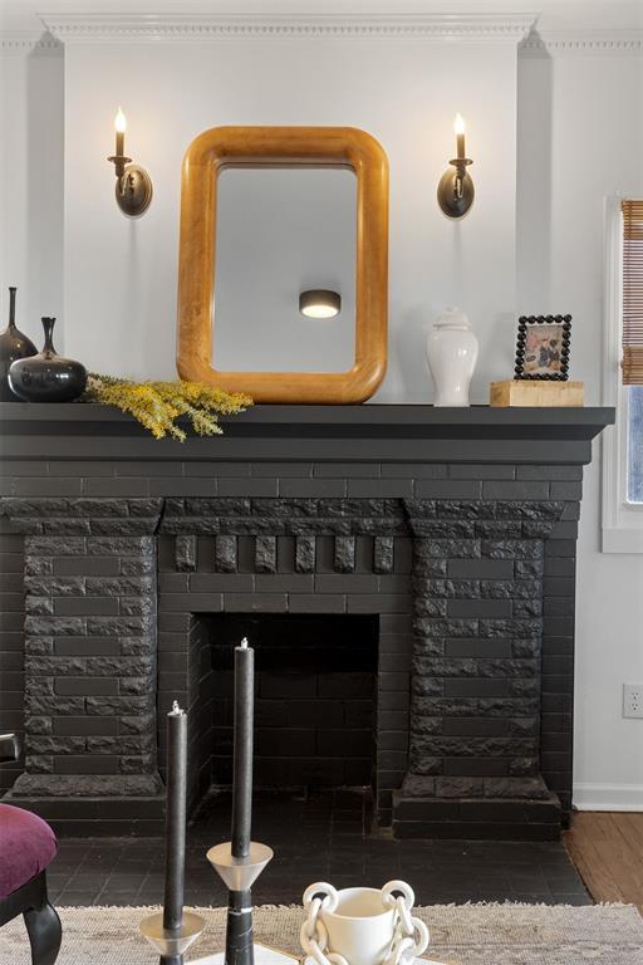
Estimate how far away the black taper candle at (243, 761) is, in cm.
105.1
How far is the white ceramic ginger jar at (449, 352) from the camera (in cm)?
285.4
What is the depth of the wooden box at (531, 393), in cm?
279.7
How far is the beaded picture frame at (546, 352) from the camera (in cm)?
288.9
